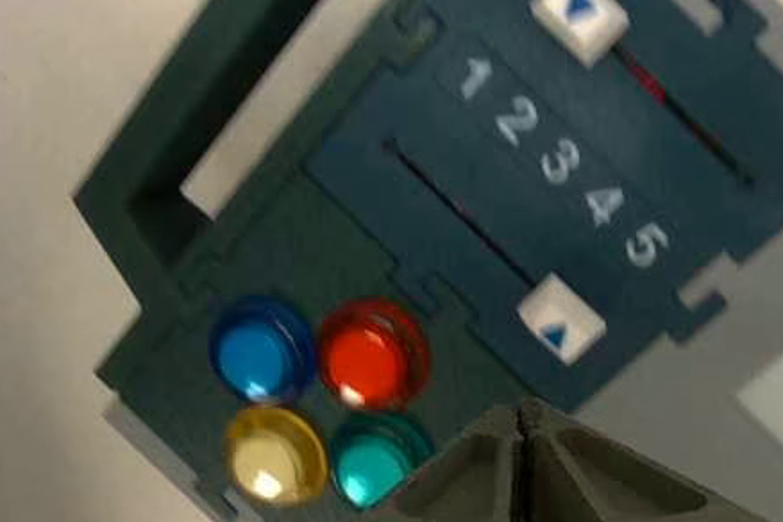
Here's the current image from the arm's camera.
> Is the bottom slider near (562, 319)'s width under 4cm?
Yes.
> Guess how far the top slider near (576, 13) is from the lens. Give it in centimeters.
16.5cm.
